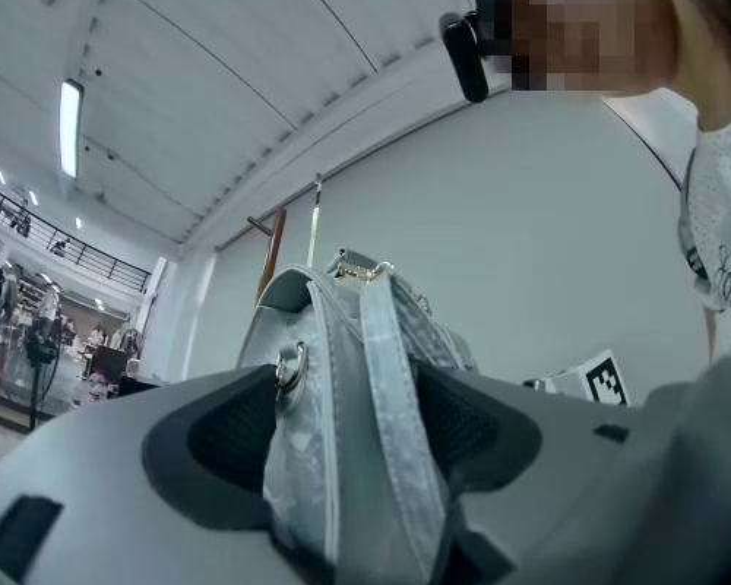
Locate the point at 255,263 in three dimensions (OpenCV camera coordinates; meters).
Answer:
(-0.880, -0.214, 1.623)

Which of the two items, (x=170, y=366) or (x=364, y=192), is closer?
(x=364, y=192)

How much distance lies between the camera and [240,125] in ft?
4.100

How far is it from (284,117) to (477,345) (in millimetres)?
1838

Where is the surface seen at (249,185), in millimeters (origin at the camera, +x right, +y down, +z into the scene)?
(-1016, -928, 1629)

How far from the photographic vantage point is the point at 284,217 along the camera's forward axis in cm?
62.0

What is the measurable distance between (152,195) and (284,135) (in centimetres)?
183.6

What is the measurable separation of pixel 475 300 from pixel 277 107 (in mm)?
1739

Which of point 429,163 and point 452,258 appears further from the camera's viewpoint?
point 429,163

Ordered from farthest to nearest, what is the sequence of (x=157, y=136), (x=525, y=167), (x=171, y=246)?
1. (x=171, y=246)
2. (x=157, y=136)
3. (x=525, y=167)

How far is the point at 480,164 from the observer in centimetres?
83.1

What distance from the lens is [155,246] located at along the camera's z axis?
230.3cm

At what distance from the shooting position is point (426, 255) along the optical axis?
2.829ft

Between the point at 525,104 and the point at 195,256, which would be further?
the point at 195,256

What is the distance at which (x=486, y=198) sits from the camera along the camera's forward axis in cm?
77.8

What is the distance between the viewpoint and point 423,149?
3.403 ft

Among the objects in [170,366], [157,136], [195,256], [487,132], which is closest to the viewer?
[487,132]

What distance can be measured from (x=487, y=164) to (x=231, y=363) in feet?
6.185

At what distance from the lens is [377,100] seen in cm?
104.9

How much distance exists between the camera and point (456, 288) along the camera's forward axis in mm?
754

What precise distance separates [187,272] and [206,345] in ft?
3.437

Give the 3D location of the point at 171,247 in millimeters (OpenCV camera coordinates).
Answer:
(-2806, -572, 2483)

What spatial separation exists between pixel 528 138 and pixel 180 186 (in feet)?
9.543
